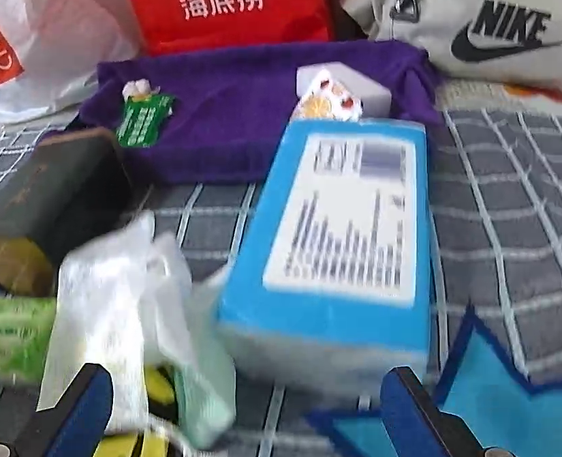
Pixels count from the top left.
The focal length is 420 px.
Question: If you stretched a string from the surface at <298, 147> straight to the surface at <74, 158>, how long would it be (mm)? Roughly is fine.
Answer: 158mm.

Question: How much distance separates the camera from the surface at <396, 28> (mm)? Roughly is fine.
Answer: 404mm.

Question: How far is the surface at <464, 159> away from the surface at <429, 241> (mm)? Roughly is fine.
Answer: 161mm.

Question: Estimate the distance from the camera to the surface at <28, 13>. (in mm) Roughly is fine.
Answer: 360mm.

Question: Does the camera see the surface at <298, 147> from a shorter distance than the surface at <429, 241>?
Answer: No.

